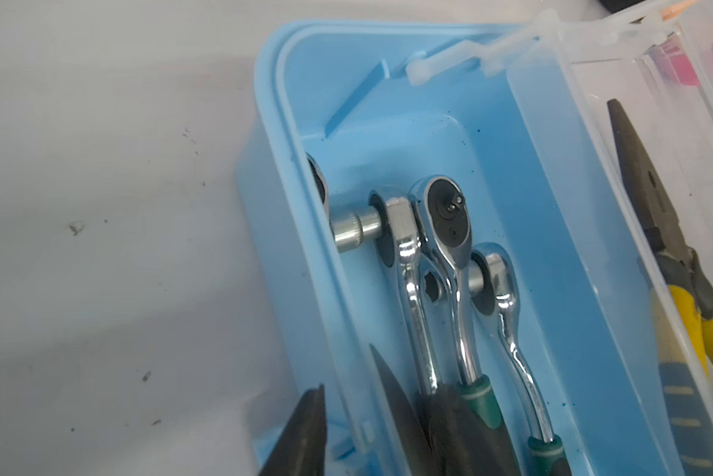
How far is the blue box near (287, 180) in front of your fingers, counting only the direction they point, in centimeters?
3.3 centimeters.
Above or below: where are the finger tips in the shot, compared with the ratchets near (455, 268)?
Below.
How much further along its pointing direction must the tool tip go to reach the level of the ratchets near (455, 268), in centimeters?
8.2 centimeters.
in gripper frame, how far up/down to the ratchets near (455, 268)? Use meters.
0.025 meters down.
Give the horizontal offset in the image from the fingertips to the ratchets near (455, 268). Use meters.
0.034 meters right.
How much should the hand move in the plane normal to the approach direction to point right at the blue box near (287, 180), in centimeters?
2.4 centimeters left / 4.1 centimeters up.
